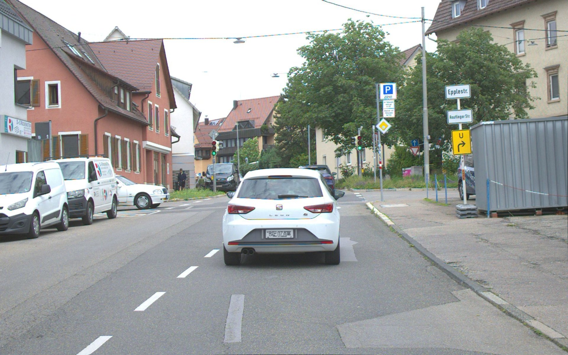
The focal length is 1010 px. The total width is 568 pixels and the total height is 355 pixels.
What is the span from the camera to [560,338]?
8.83 metres

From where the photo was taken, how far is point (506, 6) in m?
66.5

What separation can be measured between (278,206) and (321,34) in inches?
2049

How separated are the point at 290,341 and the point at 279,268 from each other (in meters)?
6.20

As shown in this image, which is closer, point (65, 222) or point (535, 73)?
point (65, 222)

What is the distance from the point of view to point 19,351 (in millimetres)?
8729

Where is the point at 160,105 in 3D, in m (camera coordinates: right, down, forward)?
(-7.16, -4.02, 59.62)

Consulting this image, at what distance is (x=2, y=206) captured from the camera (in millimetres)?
23021

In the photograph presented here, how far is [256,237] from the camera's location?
1405 cm

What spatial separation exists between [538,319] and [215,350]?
3.35 metres

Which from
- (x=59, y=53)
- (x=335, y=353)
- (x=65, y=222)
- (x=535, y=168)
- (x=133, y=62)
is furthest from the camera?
(x=133, y=62)

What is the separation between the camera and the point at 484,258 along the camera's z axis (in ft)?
51.1

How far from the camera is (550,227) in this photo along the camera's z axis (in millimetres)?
20980

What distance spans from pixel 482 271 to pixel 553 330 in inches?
178

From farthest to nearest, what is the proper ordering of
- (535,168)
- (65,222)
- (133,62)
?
(133,62) → (65,222) → (535,168)

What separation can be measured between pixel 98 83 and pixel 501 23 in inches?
1186

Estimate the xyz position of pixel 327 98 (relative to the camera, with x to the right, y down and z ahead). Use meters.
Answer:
(2.91, -4.83, 65.05)

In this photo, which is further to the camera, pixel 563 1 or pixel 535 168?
pixel 563 1

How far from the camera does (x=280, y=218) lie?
46.1 feet

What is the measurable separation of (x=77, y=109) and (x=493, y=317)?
40.6m

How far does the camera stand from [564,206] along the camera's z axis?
75.9ft

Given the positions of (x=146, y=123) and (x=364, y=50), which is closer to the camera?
(x=146, y=123)

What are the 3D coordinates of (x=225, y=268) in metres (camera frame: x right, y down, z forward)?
(-0.85, 1.40, 15.16)
